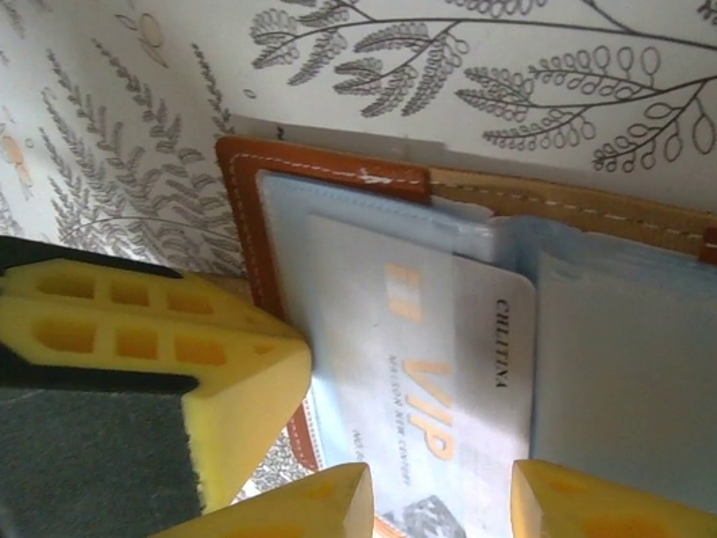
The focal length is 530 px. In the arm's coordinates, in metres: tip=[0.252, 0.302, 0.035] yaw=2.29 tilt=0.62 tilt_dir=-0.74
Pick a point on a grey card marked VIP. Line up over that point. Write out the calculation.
Grey card marked VIP: pixel (435, 365)
Where the gripper would land: (485, 433)
Offset right in the picture ≈ -0.012 m
Offset up in the picture ≈ 0.012 m
Picture right, in the arm's axes = (cos(yaw), sin(yaw)) = (cos(2.29), sin(2.29)) = (-0.659, 0.752)
Picture up, in the arm's axes = (-sin(yaw), cos(yaw)) = (-0.752, -0.659)
Move = offset right × picture right + offset up × picture up = -0.012 × (-0.659, 0.752) + 0.012 × (-0.752, -0.659) = (-0.001, -0.017) m
Goal = tip + move = (0.252, 0.302) + (-0.001, -0.017) = (0.251, 0.285) m
Distance to move = √((-0.001)² + (-0.017)²) = 0.017 m
Lined up to begin with (within 0.02 m)? 0.017 < 0.02, so yes
